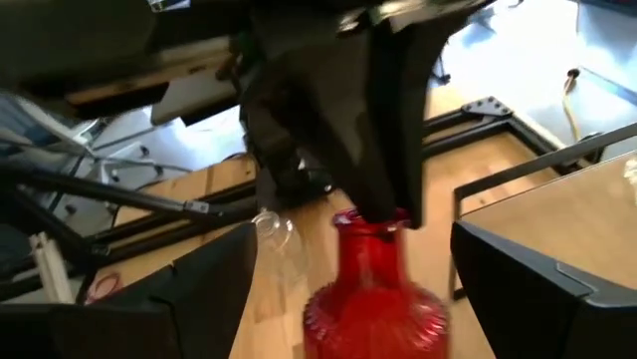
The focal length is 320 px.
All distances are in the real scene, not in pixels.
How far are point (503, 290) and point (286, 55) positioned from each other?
0.266ft

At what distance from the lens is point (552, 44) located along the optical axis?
7.116 ft

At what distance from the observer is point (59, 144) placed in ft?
6.16

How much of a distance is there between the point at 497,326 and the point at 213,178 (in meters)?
0.62

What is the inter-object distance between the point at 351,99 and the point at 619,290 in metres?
0.08

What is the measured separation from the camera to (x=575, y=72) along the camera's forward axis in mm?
1885

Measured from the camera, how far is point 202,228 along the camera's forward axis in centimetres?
53.4

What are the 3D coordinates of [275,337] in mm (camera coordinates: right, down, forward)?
(-59, 188, 383)

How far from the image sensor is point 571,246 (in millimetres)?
224

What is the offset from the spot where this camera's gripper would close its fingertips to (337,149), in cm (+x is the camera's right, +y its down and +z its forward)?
(-0.6, -2.9, 0.0)

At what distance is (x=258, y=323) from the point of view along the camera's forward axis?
40.0 centimetres

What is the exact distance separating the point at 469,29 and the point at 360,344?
3.08m

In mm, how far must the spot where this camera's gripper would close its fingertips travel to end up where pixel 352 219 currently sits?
15

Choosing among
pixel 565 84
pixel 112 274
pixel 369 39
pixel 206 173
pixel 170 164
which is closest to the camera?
pixel 369 39

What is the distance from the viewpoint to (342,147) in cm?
10.7

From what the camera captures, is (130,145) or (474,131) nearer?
(474,131)

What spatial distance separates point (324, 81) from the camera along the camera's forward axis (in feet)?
0.31

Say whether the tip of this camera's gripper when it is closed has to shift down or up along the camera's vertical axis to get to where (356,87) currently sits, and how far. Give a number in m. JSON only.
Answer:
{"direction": "up", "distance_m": 0.048}

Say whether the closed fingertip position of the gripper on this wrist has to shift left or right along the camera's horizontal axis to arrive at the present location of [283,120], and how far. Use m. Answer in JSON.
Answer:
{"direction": "left", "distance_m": 0.027}

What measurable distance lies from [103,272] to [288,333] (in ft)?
1.18

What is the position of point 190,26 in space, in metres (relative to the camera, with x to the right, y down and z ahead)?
(-0.035, -0.040, 0.084)

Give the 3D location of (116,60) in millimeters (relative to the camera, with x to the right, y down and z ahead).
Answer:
(-45, -26, 69)

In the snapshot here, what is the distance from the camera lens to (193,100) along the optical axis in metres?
0.78

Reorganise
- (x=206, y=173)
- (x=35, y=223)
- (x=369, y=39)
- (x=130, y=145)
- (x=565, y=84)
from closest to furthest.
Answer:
(x=369, y=39)
(x=35, y=223)
(x=206, y=173)
(x=565, y=84)
(x=130, y=145)

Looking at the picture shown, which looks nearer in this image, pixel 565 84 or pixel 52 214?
pixel 52 214

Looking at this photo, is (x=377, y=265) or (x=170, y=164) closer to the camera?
(x=377, y=265)

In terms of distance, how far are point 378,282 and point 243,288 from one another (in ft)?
0.17
